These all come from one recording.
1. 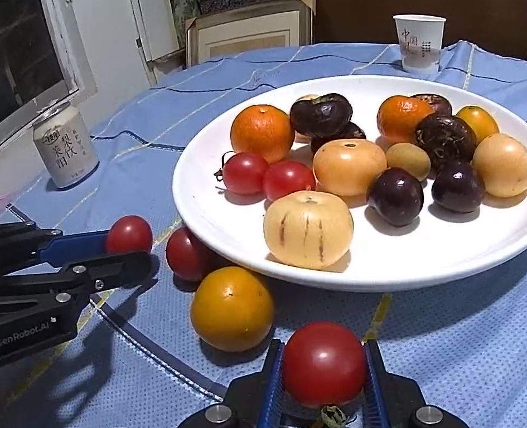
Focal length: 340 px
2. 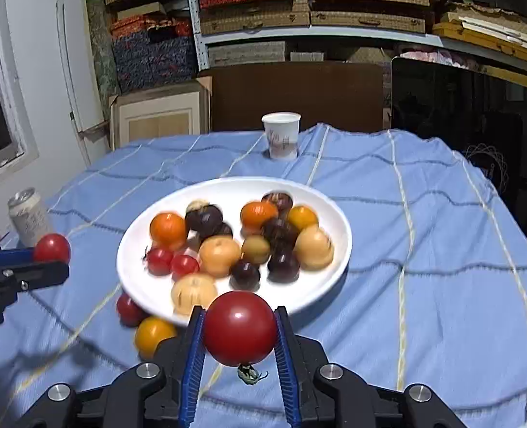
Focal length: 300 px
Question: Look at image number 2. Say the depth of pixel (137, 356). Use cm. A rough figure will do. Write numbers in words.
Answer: Twenty-three centimetres

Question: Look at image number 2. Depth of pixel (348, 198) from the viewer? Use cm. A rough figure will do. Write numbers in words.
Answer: Forty-four centimetres

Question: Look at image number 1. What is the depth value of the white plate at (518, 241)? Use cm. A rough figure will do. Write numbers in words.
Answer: Twelve centimetres

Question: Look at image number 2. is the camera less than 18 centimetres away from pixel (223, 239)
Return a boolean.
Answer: False

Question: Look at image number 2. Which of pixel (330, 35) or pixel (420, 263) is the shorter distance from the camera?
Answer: Pixel (420, 263)

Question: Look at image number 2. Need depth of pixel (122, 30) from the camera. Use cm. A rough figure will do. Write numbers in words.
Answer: One hundred forty-two centimetres

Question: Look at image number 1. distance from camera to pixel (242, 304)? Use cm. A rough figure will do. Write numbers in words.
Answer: Fourteen centimetres

